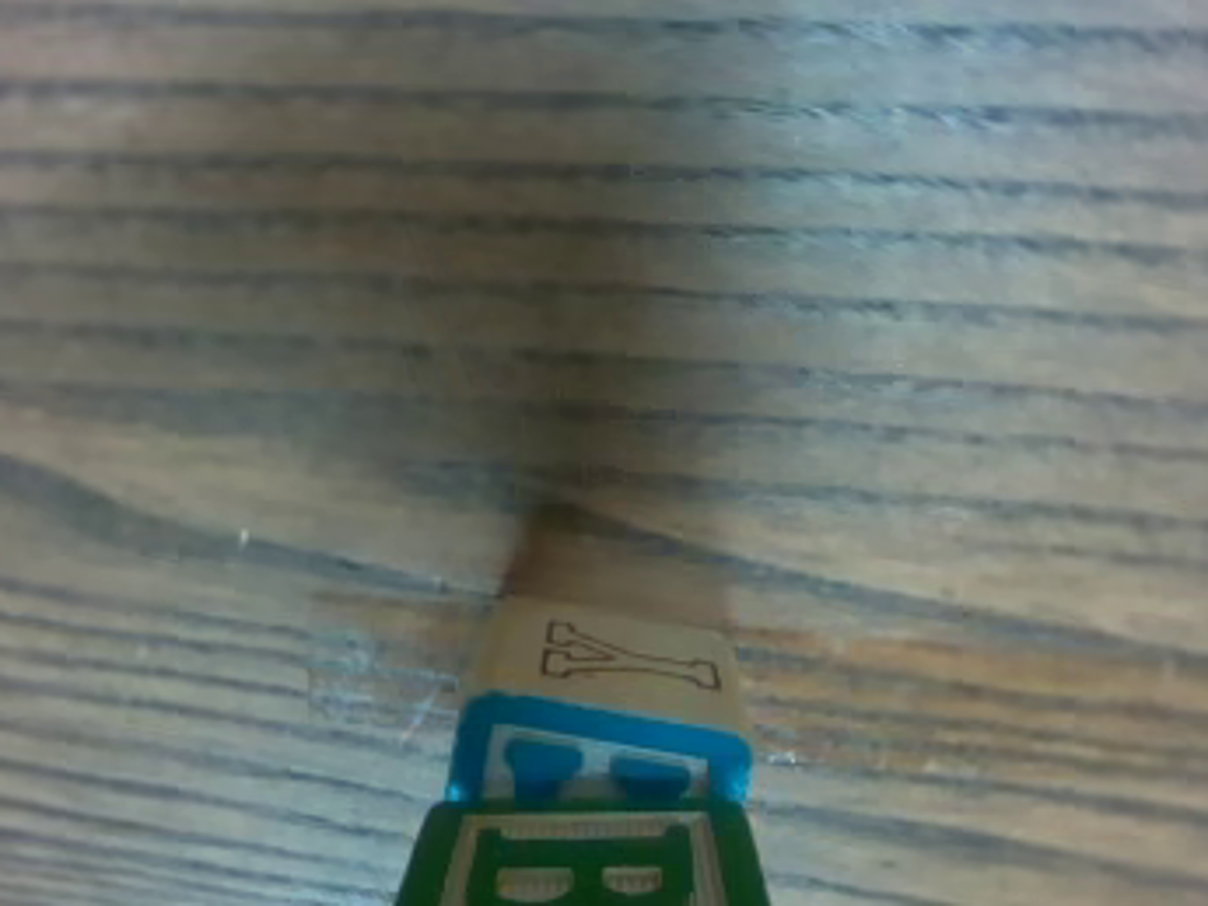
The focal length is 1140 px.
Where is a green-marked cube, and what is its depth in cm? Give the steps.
Position in the image: (551, 890)
Edges: (400, 893), (764, 889)
Apparent size = √((764 - 400)² + (893 - 889)²) = 364 px
True size ≈ 2.9 cm
Depth = focal length × true size / apparent size = 1140 × 2.9 / 364 = 9.1 cm
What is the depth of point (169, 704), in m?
0.145
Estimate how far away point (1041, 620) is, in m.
0.142
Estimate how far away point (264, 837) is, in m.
0.151
